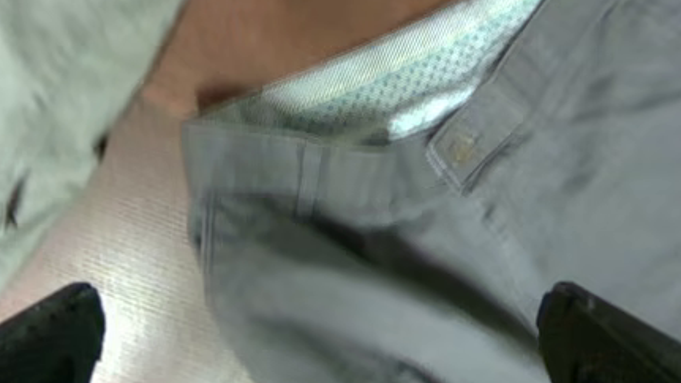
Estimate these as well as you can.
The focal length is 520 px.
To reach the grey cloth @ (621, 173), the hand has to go right.
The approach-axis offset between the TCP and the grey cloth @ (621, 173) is 25.1 centimeters.
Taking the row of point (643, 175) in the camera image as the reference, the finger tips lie below it.
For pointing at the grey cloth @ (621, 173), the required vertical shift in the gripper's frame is down.
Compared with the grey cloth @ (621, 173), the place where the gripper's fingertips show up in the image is lower.
